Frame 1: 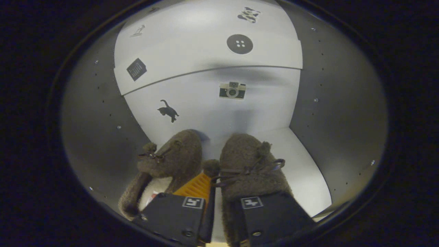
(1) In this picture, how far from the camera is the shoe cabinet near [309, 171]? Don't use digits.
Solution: Twelve centimetres
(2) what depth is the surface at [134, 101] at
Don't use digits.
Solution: Fifteen centimetres
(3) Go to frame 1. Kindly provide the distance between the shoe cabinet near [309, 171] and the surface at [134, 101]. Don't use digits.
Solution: Thirty-four centimetres
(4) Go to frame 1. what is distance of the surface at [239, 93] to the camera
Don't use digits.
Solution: Seventeen centimetres
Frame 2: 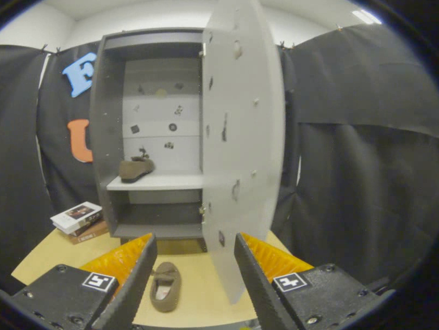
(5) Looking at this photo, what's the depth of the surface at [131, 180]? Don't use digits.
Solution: Fifty-six centimetres
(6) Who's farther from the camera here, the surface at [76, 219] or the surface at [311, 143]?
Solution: The surface at [311, 143]
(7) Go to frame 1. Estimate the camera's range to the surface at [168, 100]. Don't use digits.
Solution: Seventeen centimetres
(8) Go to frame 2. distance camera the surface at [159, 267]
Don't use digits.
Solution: Forty-nine centimetres
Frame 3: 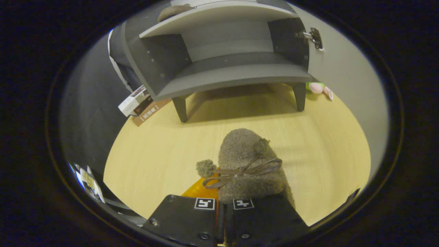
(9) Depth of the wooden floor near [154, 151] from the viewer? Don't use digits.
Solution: Twenty-seven centimetres
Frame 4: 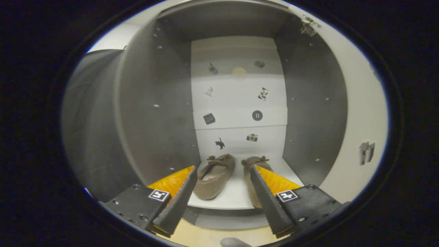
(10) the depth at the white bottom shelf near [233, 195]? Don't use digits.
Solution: Twenty-three centimetres
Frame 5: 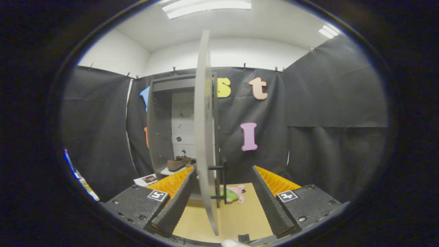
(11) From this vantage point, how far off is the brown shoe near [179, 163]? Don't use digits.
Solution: Sixty-five centimetres
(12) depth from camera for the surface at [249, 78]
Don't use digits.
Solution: One hundred eleven centimetres
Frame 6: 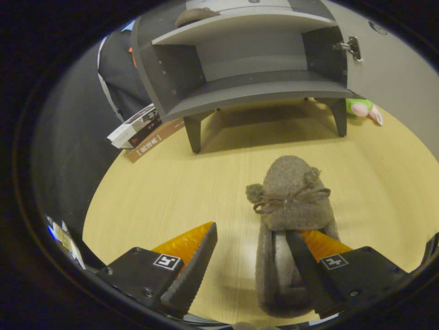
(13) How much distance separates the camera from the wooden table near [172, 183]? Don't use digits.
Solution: Thirty centimetres
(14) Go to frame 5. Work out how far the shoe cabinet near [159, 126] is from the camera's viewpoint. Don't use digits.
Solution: Sixty-six centimetres
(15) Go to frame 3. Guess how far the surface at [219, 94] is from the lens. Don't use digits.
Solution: Thirty-eight centimetres
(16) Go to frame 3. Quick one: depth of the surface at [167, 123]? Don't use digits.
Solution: Thirty-five centimetres
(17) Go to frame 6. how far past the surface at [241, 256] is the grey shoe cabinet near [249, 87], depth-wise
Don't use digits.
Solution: Ten centimetres
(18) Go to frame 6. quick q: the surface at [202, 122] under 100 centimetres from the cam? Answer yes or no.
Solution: Yes
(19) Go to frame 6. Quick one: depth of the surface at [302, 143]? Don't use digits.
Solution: Twenty-six centimetres
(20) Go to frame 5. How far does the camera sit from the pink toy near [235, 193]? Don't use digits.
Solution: Sixty-eight centimetres
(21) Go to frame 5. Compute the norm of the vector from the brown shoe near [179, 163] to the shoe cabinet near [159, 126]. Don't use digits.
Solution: Thirty-one centimetres
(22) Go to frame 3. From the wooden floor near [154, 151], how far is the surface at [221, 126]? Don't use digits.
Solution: Twenty-one centimetres
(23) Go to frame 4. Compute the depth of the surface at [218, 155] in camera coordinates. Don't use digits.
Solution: Forty-two centimetres
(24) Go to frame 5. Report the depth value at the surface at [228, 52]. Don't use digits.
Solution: One hundred sixteen centimetres
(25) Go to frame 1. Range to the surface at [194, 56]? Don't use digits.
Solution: Thirteen centimetres
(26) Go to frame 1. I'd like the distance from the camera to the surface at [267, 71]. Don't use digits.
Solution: Fifteen centimetres
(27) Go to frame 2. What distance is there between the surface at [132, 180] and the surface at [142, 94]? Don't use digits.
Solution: Forty-six centimetres
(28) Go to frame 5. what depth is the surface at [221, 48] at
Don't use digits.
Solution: One hundred eighteen centimetres
